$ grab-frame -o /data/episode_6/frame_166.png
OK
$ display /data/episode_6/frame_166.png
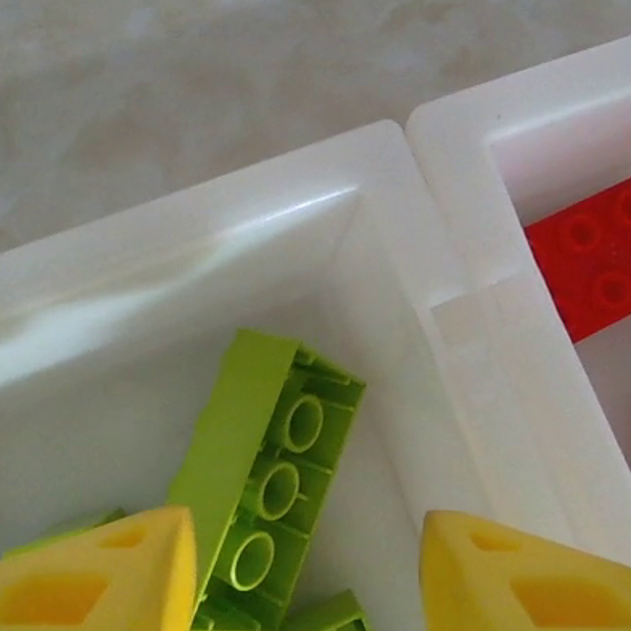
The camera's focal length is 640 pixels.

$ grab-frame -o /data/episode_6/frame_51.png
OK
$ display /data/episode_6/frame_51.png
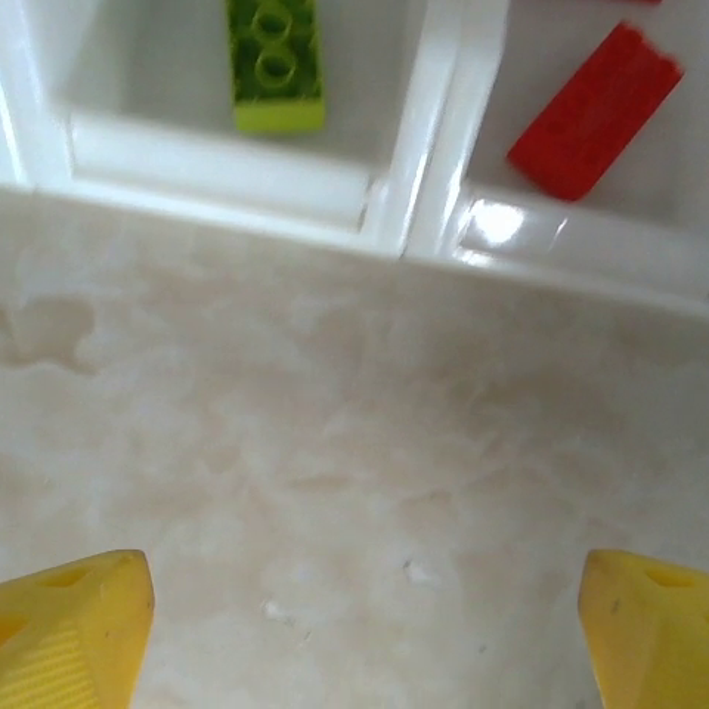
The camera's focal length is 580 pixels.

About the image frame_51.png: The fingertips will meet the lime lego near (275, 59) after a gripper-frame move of one inch to the left, three inches up and six inches forward.
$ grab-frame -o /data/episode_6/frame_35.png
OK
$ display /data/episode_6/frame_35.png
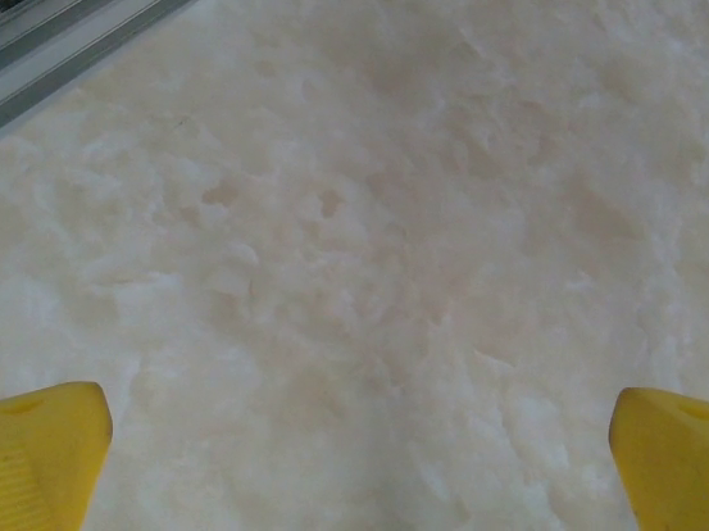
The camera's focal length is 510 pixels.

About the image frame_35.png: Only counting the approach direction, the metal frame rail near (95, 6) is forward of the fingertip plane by seven inches.
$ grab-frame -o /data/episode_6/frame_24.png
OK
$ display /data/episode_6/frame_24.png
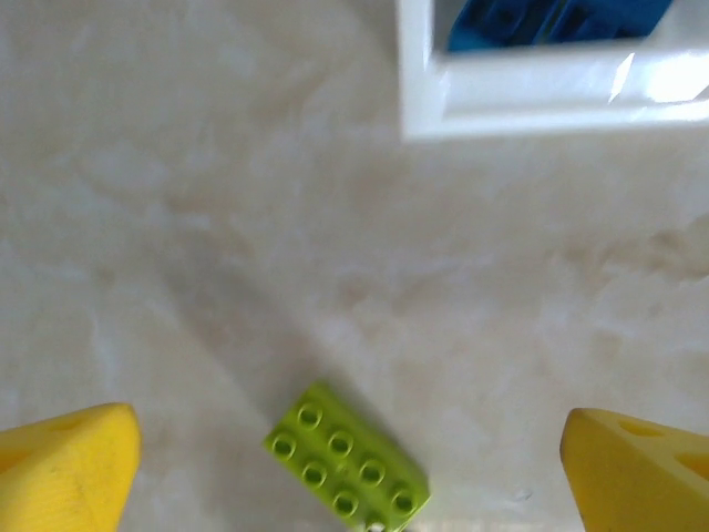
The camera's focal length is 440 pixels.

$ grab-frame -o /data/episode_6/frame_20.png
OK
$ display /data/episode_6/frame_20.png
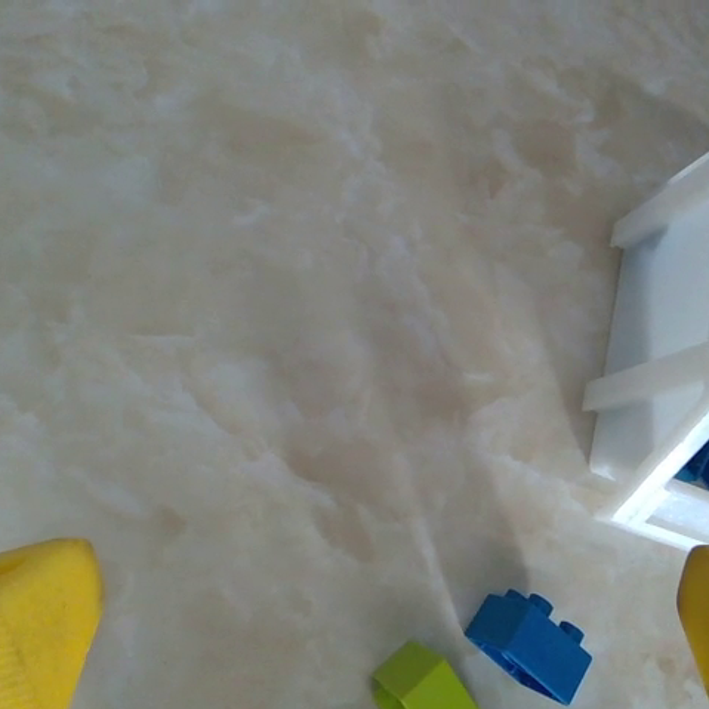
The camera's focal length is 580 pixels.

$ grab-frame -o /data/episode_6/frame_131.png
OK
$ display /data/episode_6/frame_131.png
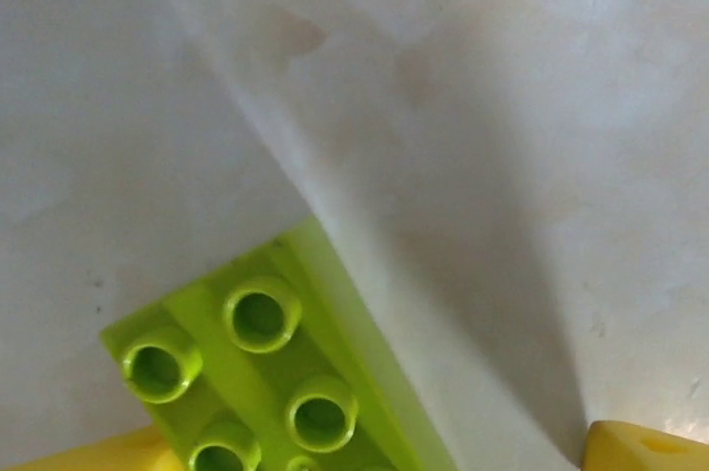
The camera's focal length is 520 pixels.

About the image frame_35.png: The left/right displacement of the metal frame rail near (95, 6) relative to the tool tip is five inches to the left.
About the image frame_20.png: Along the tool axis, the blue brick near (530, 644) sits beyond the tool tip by three inches.
